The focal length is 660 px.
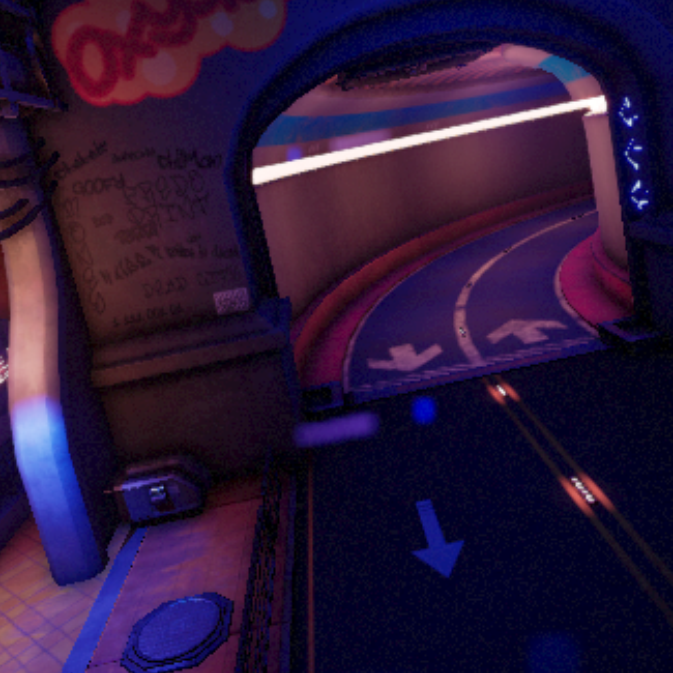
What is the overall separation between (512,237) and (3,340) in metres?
35.8

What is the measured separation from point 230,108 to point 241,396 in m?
7.81

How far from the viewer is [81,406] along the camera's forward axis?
17136mm

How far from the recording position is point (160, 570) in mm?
15709

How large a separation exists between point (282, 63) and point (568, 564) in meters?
13.7

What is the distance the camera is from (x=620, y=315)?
2549 centimetres

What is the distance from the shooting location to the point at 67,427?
15.5m

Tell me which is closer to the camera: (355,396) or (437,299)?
(355,396)

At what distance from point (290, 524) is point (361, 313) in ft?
62.7

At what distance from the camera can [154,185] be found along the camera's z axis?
57.3ft

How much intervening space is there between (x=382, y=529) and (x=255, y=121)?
12066mm

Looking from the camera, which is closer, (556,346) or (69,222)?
(69,222)

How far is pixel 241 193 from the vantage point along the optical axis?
2010cm

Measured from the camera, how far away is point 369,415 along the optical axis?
21972 millimetres

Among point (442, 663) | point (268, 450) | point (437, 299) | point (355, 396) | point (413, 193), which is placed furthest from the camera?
point (413, 193)

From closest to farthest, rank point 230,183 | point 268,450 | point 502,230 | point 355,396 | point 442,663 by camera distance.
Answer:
point 442,663
point 268,450
point 230,183
point 355,396
point 502,230

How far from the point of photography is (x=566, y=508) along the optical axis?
48.6 feet

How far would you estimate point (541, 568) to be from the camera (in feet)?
43.2

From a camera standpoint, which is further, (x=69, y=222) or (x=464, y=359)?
(x=464, y=359)

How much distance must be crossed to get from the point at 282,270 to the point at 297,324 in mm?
2496

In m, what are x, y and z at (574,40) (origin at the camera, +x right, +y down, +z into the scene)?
(7.33, -9.15, 19.34)

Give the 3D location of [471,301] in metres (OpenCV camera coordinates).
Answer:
(6.69, -1.88, 32.67)

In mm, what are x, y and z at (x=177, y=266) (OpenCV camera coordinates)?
(-4338, -2002, 18062)
